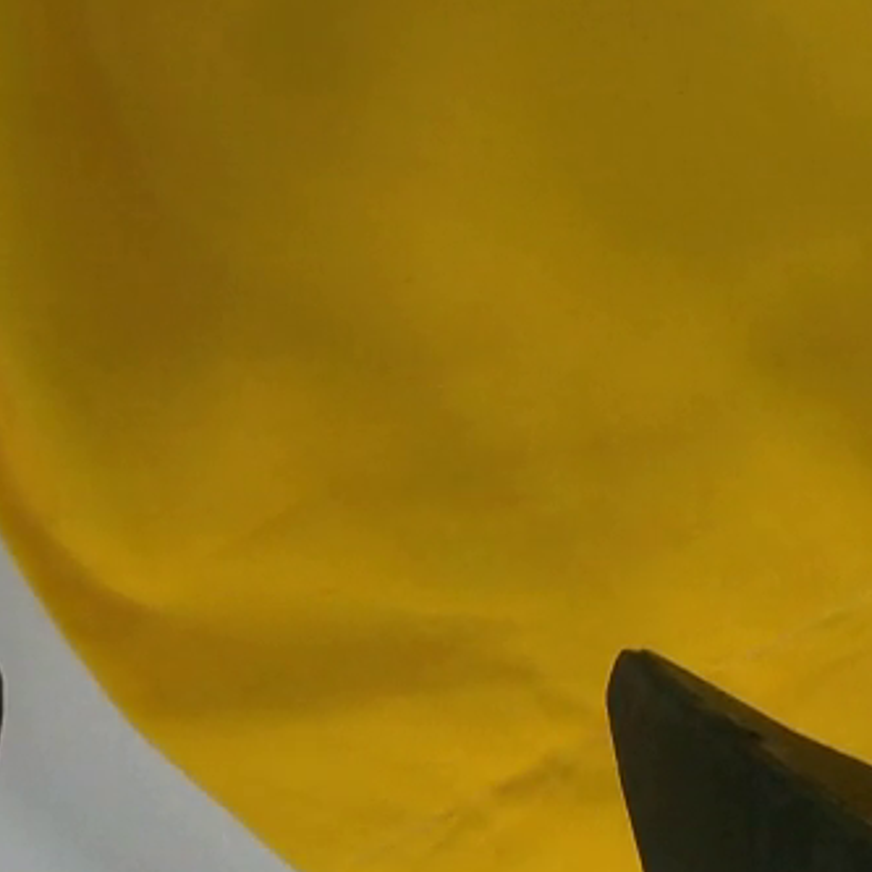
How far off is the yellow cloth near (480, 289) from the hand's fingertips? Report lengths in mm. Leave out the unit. 65
